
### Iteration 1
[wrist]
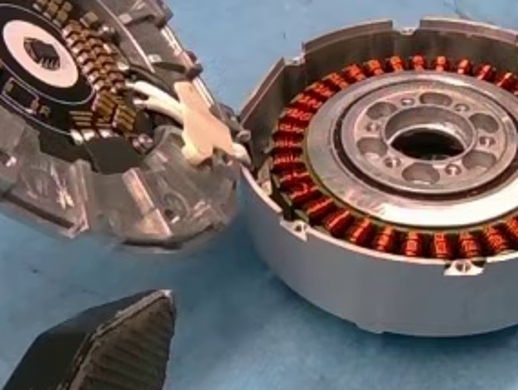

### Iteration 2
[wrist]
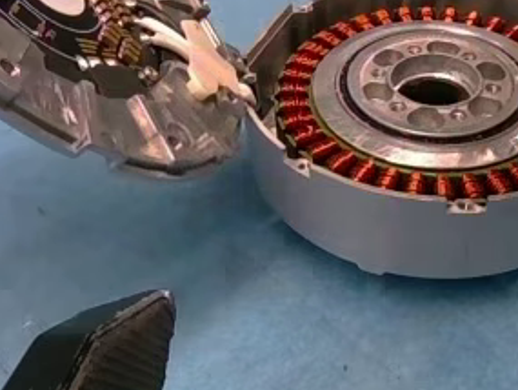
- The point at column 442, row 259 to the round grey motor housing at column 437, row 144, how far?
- roughly 0.026m
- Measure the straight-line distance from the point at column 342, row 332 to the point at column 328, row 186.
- roughly 0.033m
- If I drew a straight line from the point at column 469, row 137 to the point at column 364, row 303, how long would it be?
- roughly 0.044m
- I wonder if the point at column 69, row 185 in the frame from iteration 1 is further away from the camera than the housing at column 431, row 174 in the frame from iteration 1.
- nope
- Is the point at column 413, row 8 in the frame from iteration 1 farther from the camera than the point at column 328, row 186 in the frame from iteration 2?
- yep
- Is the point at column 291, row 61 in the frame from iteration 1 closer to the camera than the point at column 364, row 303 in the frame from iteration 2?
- nope
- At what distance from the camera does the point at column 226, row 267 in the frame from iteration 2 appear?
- roughly 0.170m
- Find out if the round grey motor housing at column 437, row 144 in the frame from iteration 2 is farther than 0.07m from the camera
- yep
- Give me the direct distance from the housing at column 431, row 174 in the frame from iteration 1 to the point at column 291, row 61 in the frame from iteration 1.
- roughly 0.055m
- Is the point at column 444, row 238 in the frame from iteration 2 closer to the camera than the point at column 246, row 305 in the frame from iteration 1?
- yep
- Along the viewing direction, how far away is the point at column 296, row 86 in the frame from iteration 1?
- roughly 0.198m
